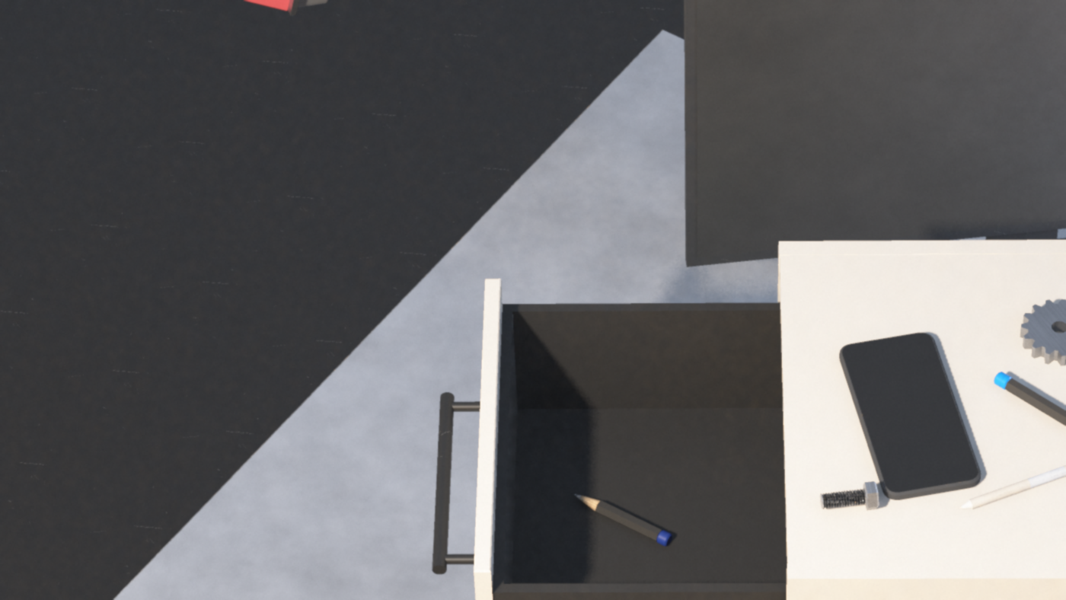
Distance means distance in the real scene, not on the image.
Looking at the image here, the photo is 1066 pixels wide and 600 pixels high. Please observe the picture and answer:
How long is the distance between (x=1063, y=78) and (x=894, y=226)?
0.20 m

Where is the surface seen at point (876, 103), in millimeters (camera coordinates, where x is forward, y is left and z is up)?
(3324, -274, 156)

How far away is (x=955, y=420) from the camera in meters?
3.02

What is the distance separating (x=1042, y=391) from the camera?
3.05 m

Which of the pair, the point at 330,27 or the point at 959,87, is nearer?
the point at 959,87

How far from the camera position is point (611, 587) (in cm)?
299.2

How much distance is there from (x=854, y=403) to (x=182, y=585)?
0.64 m

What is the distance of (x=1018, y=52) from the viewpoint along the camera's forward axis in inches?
129.89

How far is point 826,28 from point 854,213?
0.21 meters

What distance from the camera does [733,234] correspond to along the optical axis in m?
3.42

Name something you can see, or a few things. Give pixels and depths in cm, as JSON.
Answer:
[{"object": "pencil", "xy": [628, 520], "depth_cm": 316.8}]

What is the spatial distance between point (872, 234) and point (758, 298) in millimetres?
170

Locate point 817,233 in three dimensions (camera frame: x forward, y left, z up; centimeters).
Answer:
(342.8, -23.4, 5.5)

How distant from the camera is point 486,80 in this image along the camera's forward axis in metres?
4.66

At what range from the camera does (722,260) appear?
11.284 feet

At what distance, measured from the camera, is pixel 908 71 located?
330.2cm

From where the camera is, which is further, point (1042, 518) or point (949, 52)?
point (949, 52)

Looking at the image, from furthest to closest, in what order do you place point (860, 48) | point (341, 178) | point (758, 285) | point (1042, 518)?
point (341, 178) → point (758, 285) → point (860, 48) → point (1042, 518)
